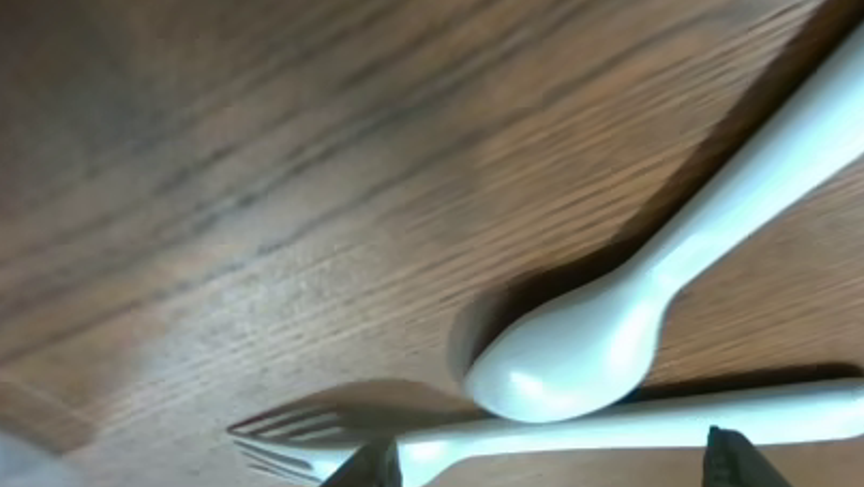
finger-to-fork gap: 10.6 cm
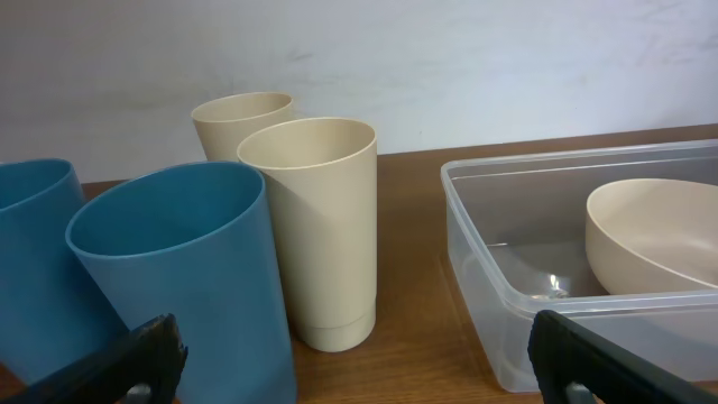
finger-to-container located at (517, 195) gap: 31.2 cm
